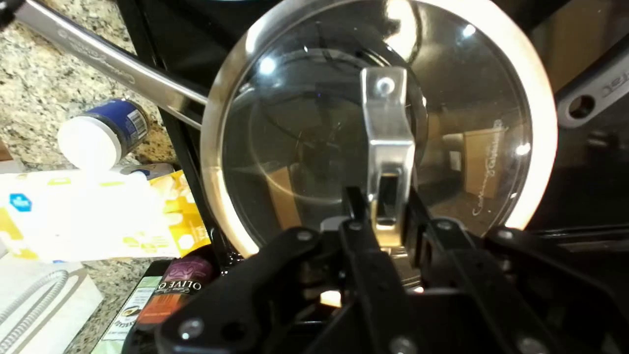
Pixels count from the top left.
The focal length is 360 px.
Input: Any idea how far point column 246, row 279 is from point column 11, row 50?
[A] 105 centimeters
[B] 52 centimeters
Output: [B]
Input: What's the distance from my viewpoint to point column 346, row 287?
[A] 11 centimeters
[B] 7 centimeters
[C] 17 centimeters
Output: [A]
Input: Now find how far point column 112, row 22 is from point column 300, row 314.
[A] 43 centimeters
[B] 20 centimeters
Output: [A]
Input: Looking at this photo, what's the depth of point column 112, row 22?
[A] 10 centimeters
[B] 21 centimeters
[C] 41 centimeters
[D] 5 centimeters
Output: [C]
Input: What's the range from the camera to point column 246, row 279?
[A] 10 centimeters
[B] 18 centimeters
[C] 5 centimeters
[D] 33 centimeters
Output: [A]
